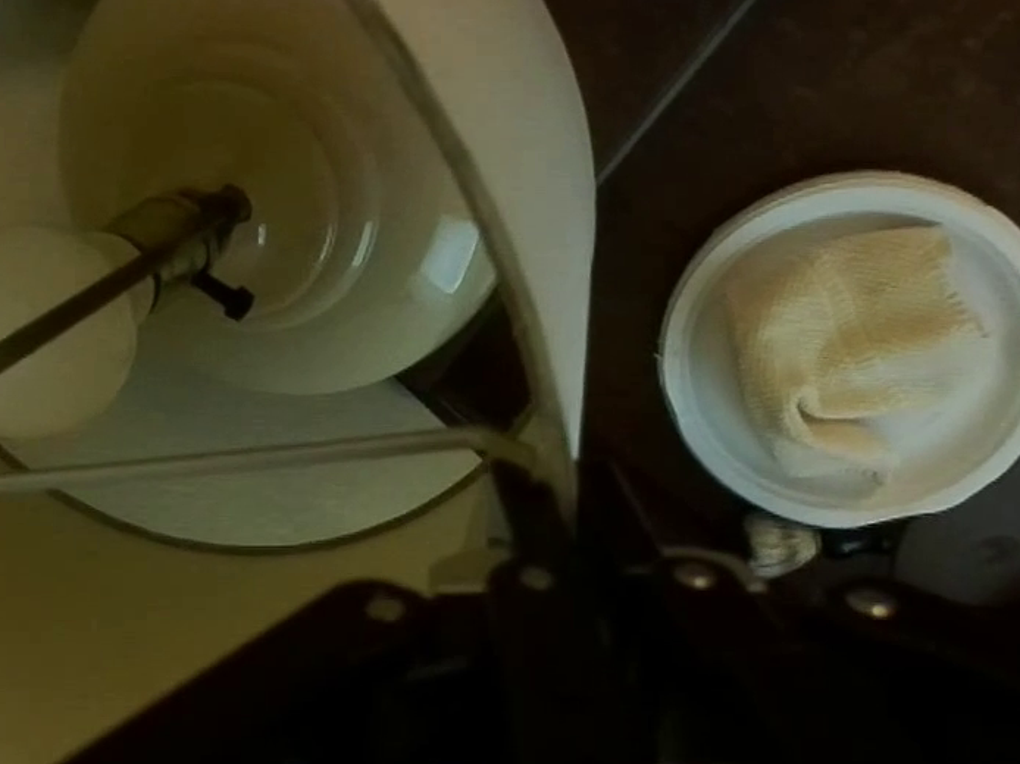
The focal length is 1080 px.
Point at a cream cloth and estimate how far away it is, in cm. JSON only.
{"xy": [859, 332], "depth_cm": 72.2}
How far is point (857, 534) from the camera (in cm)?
81.5
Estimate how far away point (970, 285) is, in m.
0.710
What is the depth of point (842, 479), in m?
0.779
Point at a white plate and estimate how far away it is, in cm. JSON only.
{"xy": [963, 438], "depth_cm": 75.6}
